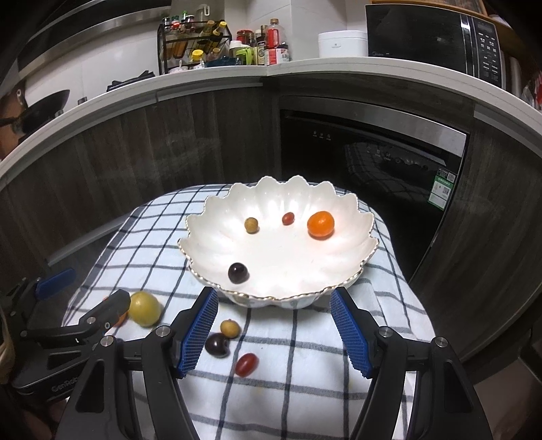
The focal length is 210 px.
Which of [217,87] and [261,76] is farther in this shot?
[261,76]

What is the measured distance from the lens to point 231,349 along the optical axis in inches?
8.36

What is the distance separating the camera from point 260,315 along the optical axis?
250 mm

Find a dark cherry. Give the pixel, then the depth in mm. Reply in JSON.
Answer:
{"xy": [217, 344], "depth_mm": 197}

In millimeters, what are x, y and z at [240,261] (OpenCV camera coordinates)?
(-52, 44, 319)

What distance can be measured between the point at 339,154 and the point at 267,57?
522 millimetres

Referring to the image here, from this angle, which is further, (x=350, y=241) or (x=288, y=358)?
(x=350, y=241)

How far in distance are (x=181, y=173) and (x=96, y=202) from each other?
1.000 feet

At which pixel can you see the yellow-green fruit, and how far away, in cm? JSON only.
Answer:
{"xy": [145, 308], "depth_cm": 21.6}

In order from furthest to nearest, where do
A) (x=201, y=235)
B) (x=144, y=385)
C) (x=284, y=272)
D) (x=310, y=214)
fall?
(x=310, y=214) → (x=201, y=235) → (x=284, y=272) → (x=144, y=385)

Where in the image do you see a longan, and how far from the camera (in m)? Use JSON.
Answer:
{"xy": [230, 328], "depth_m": 0.217}

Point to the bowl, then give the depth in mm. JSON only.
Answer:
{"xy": [210, 223], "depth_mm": 350}

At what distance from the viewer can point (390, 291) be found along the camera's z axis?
247 millimetres

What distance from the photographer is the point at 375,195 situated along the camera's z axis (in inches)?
19.53

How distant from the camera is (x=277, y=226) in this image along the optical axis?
0.385 metres

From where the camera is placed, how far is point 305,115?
0.571 m

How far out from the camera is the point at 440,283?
0.392 m

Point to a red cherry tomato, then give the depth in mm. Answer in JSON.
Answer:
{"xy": [246, 364], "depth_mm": 185}

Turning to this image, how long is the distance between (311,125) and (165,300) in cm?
59.1

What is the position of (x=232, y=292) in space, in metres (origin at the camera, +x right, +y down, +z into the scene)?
(-0.040, 0.057, 0.192)

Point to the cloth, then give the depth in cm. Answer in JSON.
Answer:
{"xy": [288, 389], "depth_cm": 17.1}

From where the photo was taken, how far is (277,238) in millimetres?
358

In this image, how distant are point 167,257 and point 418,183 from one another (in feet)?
1.763
